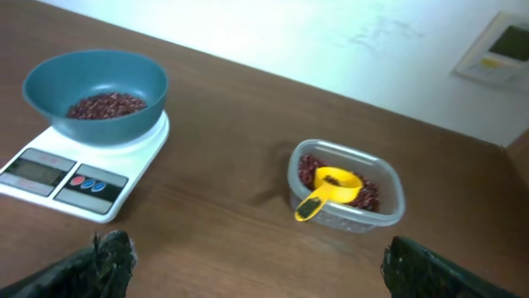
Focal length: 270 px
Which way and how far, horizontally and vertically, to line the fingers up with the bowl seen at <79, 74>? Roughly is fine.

Getting the TCP in line with the bowl seen at <79, 74> takes 277 mm left and 6 mm up.

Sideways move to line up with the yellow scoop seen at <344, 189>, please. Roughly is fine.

With respect to the gripper tips, the lateral displacement of the yellow scoop seen at <344, 189> is 107 mm right.

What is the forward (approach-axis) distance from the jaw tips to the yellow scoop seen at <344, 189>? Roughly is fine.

To be level with the yellow scoop seen at <344, 189>, the gripper must still advance 231 mm.

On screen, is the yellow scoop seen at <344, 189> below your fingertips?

No.

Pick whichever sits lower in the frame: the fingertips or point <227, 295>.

Point <227, 295> is lower in the frame.

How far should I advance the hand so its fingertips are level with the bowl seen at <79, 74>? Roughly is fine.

The remaining forward travel before the fingers are even with the bowl seen at <79, 74> is 337 mm.

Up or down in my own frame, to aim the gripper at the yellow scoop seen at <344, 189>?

In the gripper frame, pointing straight at the yellow scoop seen at <344, 189> requires the gripper to move down.

